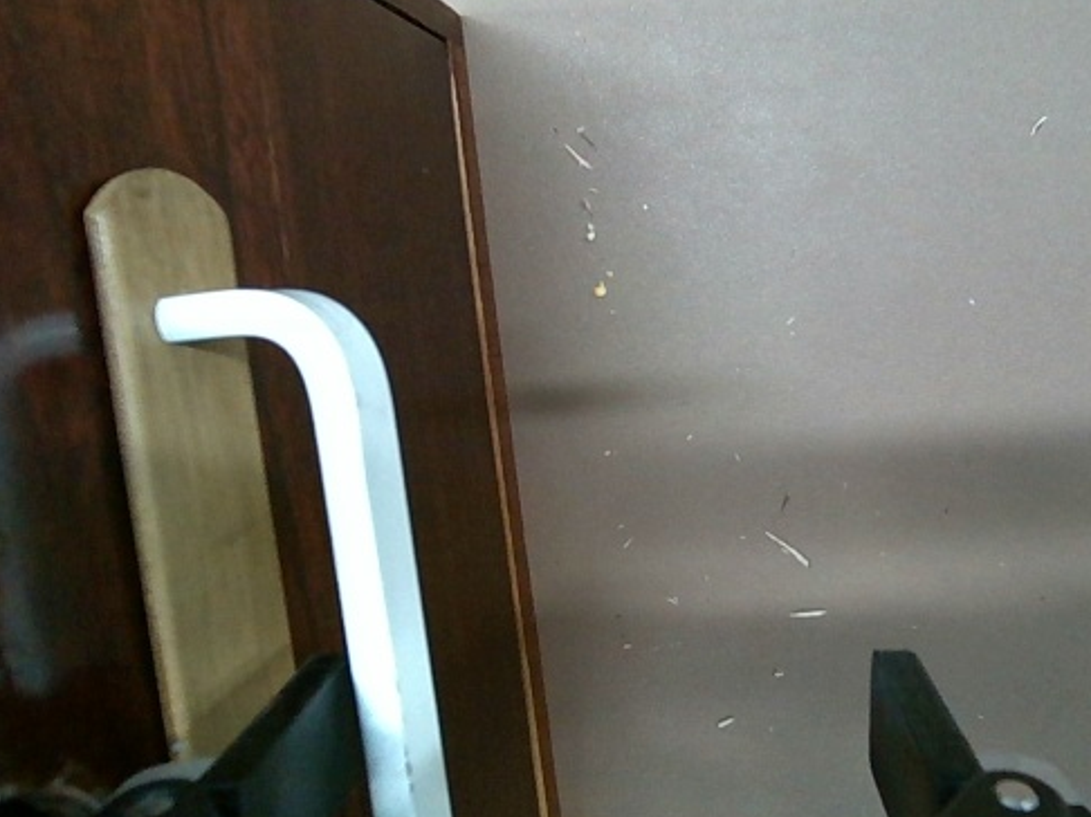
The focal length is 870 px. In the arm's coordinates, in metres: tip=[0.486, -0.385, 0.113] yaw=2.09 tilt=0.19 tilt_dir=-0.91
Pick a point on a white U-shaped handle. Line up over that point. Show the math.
White U-shaped handle: pixel (322, 337)
Going straight down, the gripper lands at: (709, 496)
Error right in the image ≈ -0.037 m
Error up in the image ≈ 0.067 m
Image right, in the arm's axes = (cos(yaw), sin(yaw)) = (cos(2.09), sin(2.09)) = (-0.496, 0.868)
Image up, in the arm's axes = (-sin(yaw), cos(yaw)) = (-0.868, -0.496)
Move = error right * image right + error up * image up = -0.037 * (-0.496, 0.868) + 0.067 * (-0.868, -0.496) = (-0.040, -0.065) m
Goal = tip + move = (0.486, -0.385) + (-0.040, -0.065) = (0.446, -0.450) m
Distance to move = sqrt((-0.040)^2 + (-0.065)^2) = 0.076 m
Lined up before moving (within 0.02 m)? 0.076 >= 0.02, so no
